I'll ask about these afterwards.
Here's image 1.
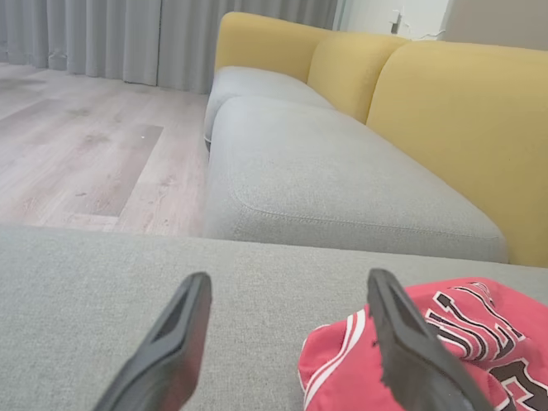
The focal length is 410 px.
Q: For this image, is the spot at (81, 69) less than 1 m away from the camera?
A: No
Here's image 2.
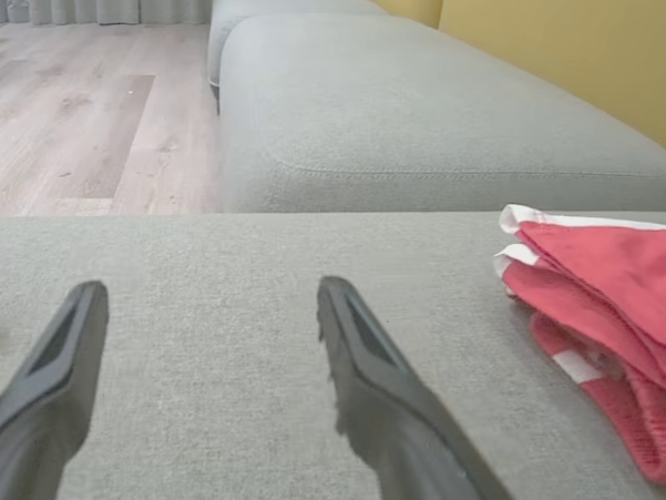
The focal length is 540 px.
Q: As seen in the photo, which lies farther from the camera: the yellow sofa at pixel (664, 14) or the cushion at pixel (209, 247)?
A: The yellow sofa
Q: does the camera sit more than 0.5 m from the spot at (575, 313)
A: No
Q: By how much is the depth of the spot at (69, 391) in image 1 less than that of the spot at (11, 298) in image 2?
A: 0.066 m
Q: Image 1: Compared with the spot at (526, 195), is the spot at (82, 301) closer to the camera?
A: Yes
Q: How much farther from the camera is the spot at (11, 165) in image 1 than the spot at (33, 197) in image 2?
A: 0.331 m
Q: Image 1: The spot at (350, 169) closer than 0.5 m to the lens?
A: No
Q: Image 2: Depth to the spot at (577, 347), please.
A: Approx. 0.313 m
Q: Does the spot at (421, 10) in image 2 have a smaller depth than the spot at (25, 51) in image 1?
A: Yes
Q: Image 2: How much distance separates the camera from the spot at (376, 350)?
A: Approx. 0.087 m
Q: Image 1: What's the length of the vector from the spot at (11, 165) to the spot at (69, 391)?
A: Approx. 1.545 m
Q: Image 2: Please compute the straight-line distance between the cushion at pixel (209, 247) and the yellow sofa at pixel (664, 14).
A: Approx. 0.822 m
